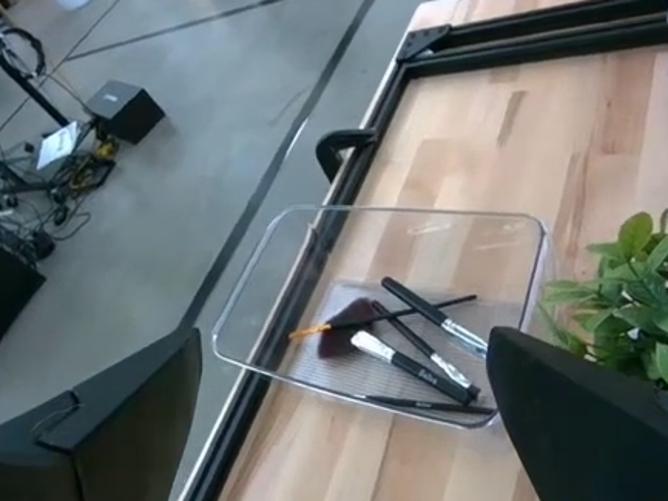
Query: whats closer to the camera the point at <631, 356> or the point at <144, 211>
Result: the point at <631, 356>
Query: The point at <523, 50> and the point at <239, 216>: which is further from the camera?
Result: the point at <239, 216>
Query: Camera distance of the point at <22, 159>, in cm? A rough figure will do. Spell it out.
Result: three hundred twenty-eight centimetres
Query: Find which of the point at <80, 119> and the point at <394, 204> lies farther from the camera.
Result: the point at <80, 119>
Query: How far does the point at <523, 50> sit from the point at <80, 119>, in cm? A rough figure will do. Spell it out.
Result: three hundred forty-five centimetres
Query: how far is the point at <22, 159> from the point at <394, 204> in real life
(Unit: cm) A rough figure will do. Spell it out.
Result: three hundred fifty-five centimetres
